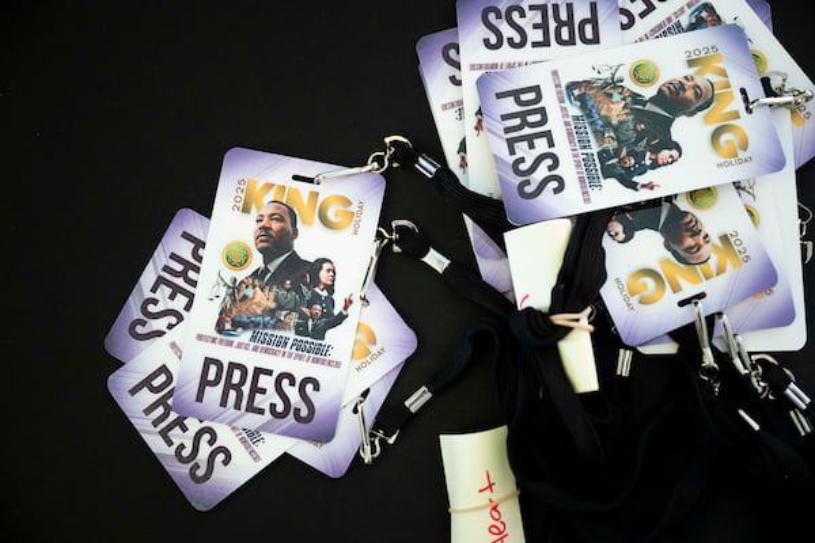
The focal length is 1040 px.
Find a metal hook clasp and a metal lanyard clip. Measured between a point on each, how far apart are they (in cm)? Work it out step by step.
Metal hook clasp: pixel (371, 164), depth ≈ 34.5 cm
Metal lanyard clip: pixel (707, 350), depth ≈ 32.4 cm
Difference in the image plane ≈ 12.1 cm
Depth difference = 34.5 − 32.4 = 2.1 cm
Total distance = √(difference in the image plane² + depth difference²) = √(12.1² + 2.1²) = 12.3 cm
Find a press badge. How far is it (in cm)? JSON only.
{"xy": [628, 125], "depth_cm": 33.2}
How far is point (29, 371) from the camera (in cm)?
35.2
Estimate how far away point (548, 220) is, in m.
0.33
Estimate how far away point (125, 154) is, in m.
0.36
